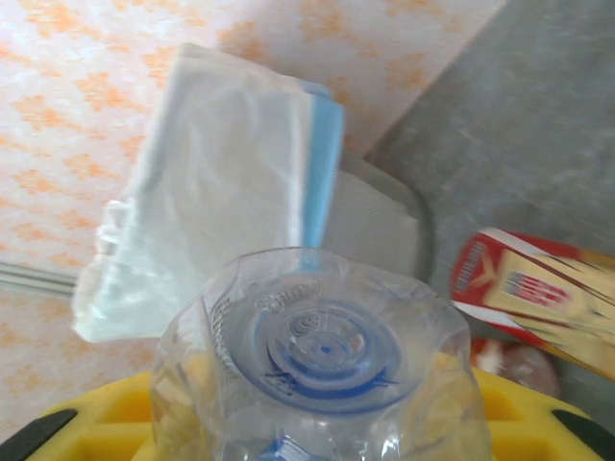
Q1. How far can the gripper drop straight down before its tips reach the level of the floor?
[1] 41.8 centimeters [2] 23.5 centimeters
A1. 2

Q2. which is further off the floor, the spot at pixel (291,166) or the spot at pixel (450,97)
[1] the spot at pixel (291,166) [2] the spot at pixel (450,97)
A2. 1

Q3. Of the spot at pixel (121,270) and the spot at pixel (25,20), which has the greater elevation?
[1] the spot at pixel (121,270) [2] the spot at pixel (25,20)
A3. 2

